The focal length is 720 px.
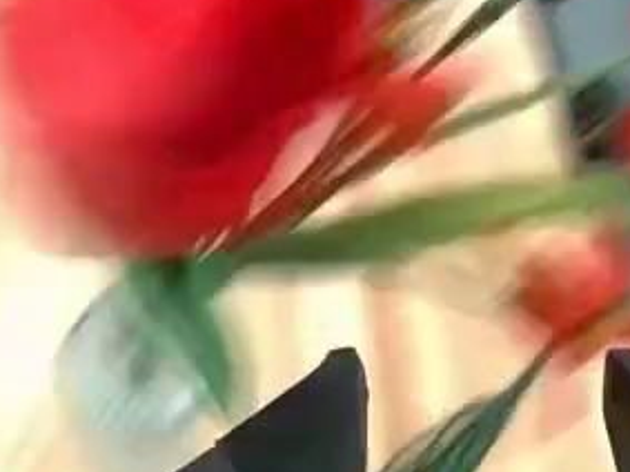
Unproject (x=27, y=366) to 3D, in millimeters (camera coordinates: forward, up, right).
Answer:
(373, -65, -139)

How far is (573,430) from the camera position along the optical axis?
0.444 metres

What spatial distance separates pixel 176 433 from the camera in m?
0.371

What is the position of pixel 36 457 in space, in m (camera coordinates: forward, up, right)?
(0.351, -0.104, -0.128)

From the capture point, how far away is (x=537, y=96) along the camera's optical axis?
0.603 meters

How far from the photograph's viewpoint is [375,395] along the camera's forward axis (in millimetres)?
418

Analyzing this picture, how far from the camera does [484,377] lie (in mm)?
445

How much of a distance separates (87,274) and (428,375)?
20.3 centimetres

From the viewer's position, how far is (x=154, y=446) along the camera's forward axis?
365 mm

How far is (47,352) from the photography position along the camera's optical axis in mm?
380

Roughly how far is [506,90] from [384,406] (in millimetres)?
311

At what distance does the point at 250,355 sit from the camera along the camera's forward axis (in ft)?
1.344

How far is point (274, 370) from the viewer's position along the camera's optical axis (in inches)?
16.07

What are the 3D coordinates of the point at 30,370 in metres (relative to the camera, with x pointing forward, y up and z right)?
(0.373, -0.067, -0.138)
